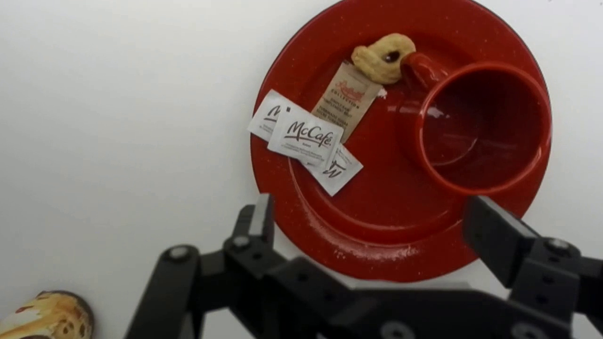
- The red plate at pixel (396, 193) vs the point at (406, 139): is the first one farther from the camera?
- yes
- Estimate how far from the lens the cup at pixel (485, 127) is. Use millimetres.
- about 307 millimetres
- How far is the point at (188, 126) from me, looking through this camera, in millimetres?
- about 329 millimetres
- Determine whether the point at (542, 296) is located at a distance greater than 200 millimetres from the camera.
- no
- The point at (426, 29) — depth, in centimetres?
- about 29.5 centimetres
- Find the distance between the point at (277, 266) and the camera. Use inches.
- about 3.8 inches
